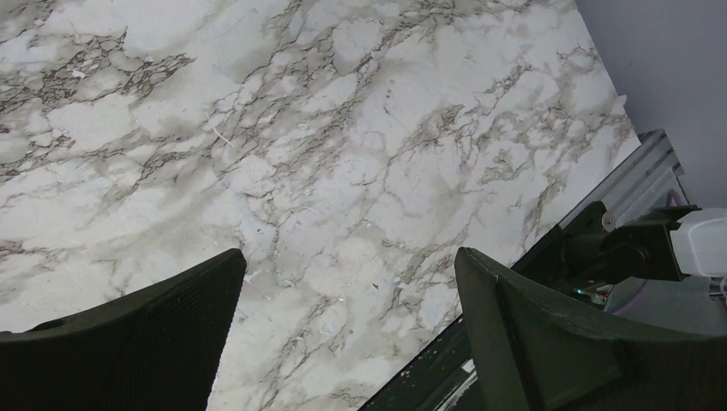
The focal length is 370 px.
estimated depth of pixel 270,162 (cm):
36.5
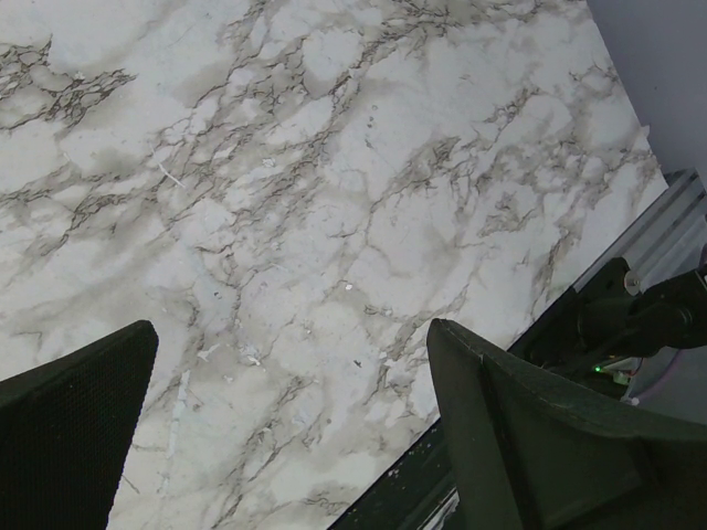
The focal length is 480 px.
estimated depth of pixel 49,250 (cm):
30.1
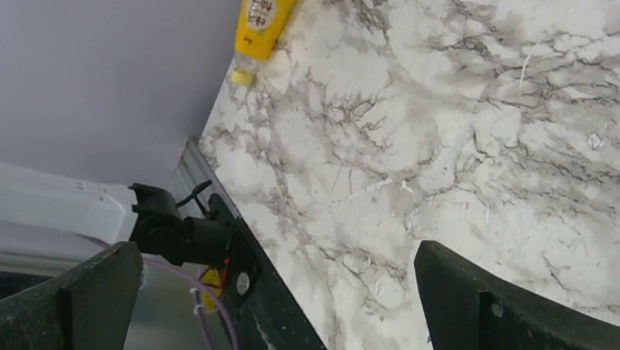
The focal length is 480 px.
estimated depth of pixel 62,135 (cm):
78.8
